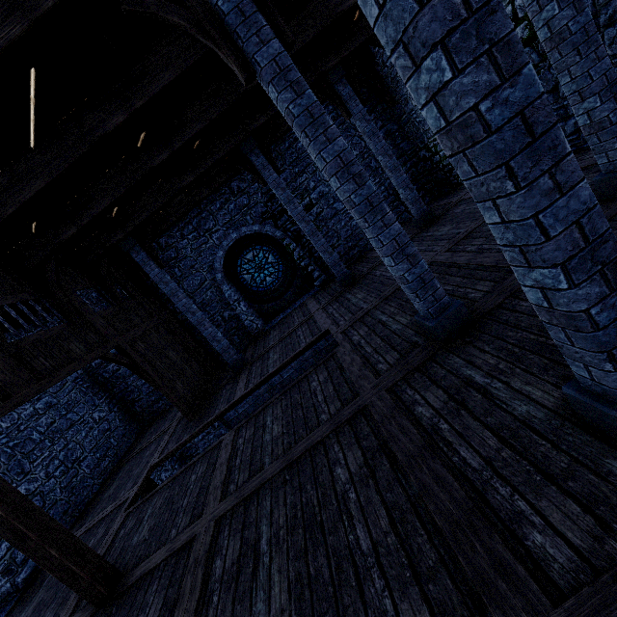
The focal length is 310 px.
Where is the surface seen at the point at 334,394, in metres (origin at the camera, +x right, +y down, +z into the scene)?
(0.42, 1.43, 5.11)

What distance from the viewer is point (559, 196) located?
153cm

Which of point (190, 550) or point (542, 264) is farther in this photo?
point (190, 550)

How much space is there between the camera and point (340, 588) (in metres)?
2.51

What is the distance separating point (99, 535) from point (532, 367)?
8.81 metres

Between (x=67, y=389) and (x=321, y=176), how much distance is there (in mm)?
12387

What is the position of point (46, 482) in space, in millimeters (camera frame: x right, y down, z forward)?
(-7364, 4896, 8680)

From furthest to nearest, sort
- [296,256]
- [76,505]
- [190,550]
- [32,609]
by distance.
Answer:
[296,256] > [76,505] > [32,609] > [190,550]

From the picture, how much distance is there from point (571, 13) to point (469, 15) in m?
4.07

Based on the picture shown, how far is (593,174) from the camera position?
5.53 m

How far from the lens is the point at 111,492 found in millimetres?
8734

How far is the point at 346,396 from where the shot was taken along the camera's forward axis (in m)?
4.80

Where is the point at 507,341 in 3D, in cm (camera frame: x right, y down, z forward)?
(230, 38, 356)

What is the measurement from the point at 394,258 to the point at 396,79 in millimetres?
10112

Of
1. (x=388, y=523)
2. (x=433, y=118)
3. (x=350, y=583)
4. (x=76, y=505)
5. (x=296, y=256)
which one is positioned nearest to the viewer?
(x=433, y=118)

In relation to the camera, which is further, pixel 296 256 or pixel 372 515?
pixel 296 256

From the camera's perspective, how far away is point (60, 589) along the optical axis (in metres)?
5.80

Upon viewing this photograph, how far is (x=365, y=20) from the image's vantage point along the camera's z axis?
8688 millimetres

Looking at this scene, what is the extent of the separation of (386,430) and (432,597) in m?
1.61

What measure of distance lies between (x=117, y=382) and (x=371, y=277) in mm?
11191

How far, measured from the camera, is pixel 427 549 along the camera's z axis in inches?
91.7

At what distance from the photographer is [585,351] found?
6.05 feet

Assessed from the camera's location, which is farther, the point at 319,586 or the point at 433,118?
the point at 319,586
